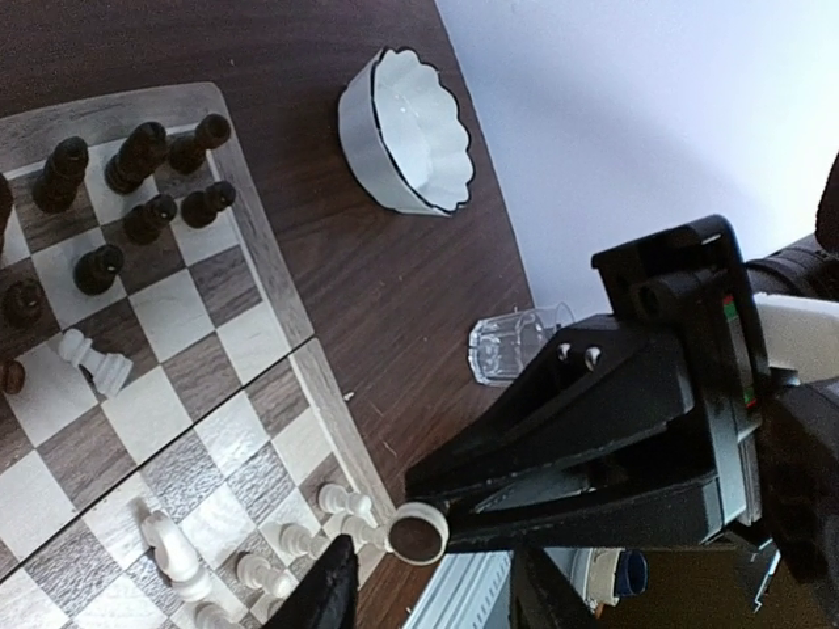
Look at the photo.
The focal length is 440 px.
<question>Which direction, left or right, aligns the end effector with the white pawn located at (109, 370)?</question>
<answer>left</answer>
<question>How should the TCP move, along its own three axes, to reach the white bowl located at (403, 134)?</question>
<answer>2.8 cm to the left, 9.1 cm up, 32.4 cm forward</answer>
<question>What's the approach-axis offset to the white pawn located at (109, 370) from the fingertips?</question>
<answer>4.1 cm</answer>
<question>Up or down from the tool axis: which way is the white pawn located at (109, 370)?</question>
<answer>up</answer>
